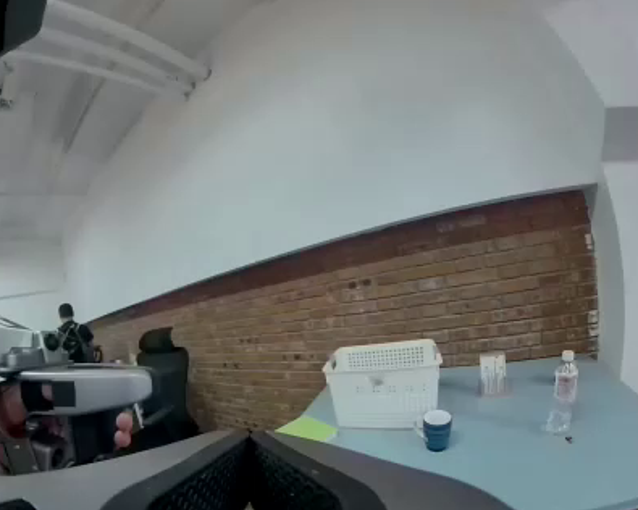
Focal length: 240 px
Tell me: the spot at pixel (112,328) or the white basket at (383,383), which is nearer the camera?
The white basket at (383,383)
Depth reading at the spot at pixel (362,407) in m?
0.66 m
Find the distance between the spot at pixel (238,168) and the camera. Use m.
1.29 m
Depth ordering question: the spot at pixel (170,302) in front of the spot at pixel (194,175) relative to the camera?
No
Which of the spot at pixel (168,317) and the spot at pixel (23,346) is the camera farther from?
The spot at pixel (168,317)
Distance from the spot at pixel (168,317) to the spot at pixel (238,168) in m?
1.36 m
